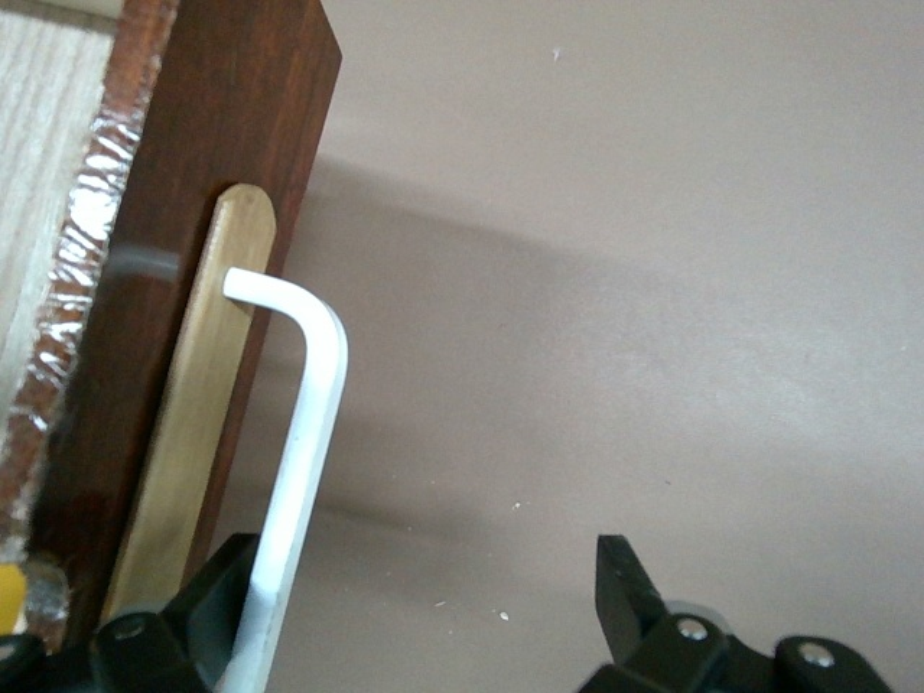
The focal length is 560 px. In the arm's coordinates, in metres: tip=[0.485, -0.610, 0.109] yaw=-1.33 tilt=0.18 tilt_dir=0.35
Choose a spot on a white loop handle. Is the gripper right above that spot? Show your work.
White loop handle: pixel (325, 338)
Going straight down, the gripper lands at: (451, 497)
Error right in the picture ≈ -0.021 m
Error up in the picture ≈ 0.063 m
Picture right, in the arm's axes = (cos(yaw), sin(yaw)) = (cos(-1.33), sin(-1.33)) = (0.238, -0.971)
Picture up, in the arm's axes = (-sin(yaw), cos(yaw)) = (0.971, 0.238)
Move = error right × picture right + error up × picture up = -0.021 × (0.238, -0.971) + 0.063 × (0.971, 0.238) = (0.056, 0.035) m
New position = tip + move = (0.485, -0.610) + (0.056, 0.035) = (0.541, -0.575) m
Distance to move = √(0.056² + 0.035²) = 0.066 m
Lined up (within 0.02 m)? 0.066 ≥ 0.02, so no
